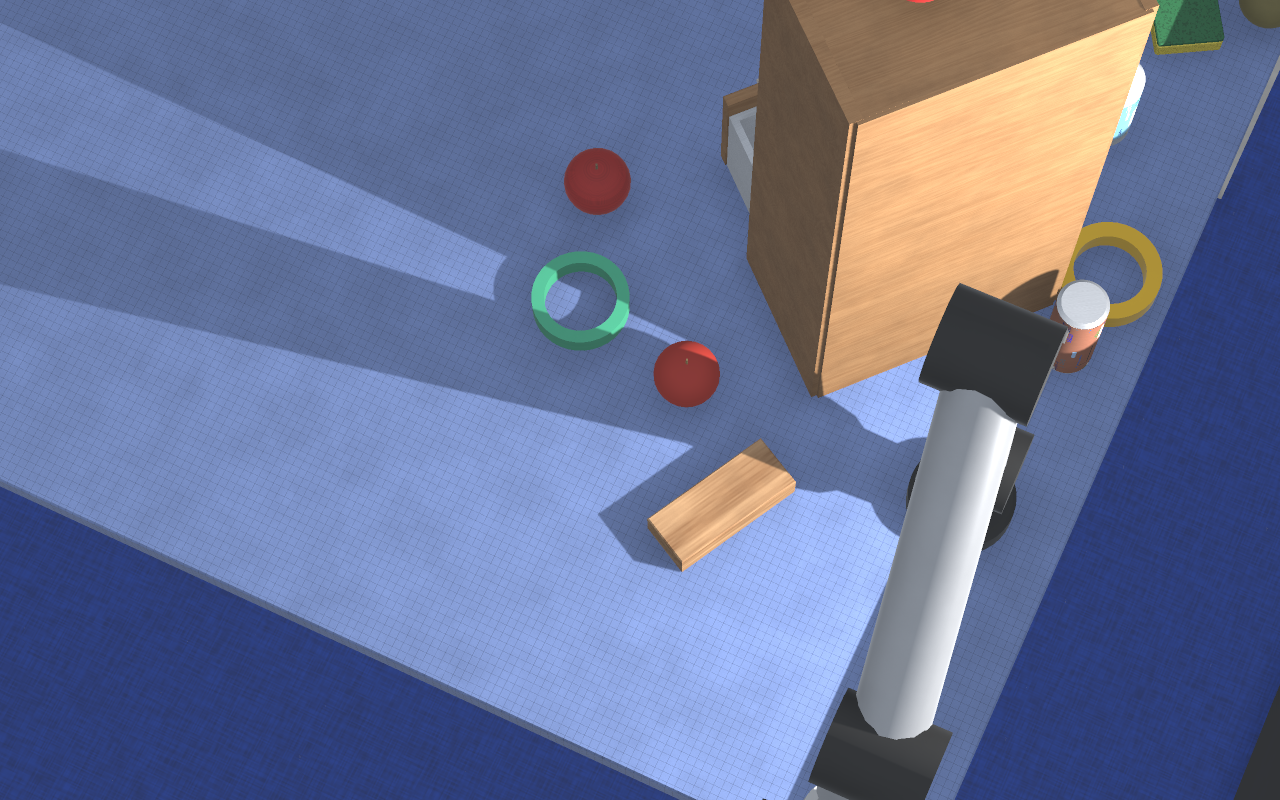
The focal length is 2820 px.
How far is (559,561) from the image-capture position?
2850 mm

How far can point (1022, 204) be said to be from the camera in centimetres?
262.3

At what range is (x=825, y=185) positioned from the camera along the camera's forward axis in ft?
8.09

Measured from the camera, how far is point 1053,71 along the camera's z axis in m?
2.36

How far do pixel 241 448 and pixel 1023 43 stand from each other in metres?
0.99

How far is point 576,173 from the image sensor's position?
293.1 centimetres

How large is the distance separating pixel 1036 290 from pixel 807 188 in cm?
42.6

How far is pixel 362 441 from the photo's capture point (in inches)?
113.98

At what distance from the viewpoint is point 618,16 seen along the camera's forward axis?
3059mm

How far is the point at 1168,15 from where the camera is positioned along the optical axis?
3023 millimetres

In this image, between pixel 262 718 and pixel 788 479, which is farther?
pixel 262 718

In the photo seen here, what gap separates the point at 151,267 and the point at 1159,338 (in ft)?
4.99

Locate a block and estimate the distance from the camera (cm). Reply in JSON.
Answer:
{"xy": [721, 505], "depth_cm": 283.3}

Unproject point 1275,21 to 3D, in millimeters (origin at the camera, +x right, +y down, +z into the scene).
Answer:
(678, -404, 3005)

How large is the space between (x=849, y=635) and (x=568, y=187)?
55.2 cm

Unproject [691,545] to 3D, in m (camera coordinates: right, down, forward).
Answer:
(0.052, 0.146, 2.819)

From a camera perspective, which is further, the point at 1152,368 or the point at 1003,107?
the point at 1152,368

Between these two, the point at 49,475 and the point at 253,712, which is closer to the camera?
the point at 49,475
